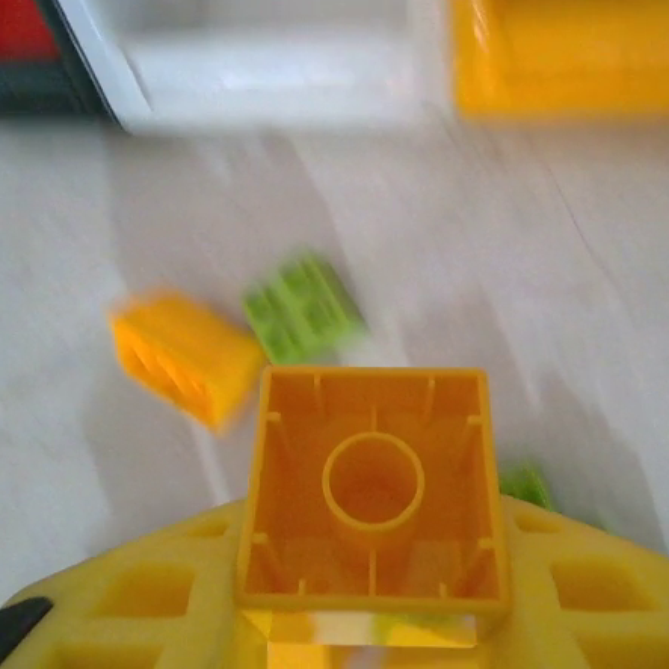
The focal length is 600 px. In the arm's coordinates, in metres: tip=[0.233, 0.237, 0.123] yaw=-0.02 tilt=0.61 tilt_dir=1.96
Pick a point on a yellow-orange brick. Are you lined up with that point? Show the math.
Yellow-orange brick: at (373, 488)
Where the gripper would land if lowered vertically: (370, 532)
Offset right in the image: about 0.002 m
Offset up in the image: about 0.009 m
Image right, in the arm's axes = (cos(yaw), sin(yaw)) = (cos(-0.02), sin(-0.02)) = (1.000, -0.020)
Image up, in the arm's axes = (-sin(yaw), cos(yaw)) = (0.020, 1.000)
Move = offset right * image right + offset up * image up = 0.002 * (1.000, -0.020) + 0.009 * (0.020, 1.000) = (0.002, 0.009) m
New position = tip + move = (0.233, 0.237) + (0.002, 0.009) = (0.235, 0.246) m
Distance to move = sqrt(0.002^2 + 0.009^2) = 0.009 m
Lined up (within 0.02 m)? 0.009 < 0.02, so yes
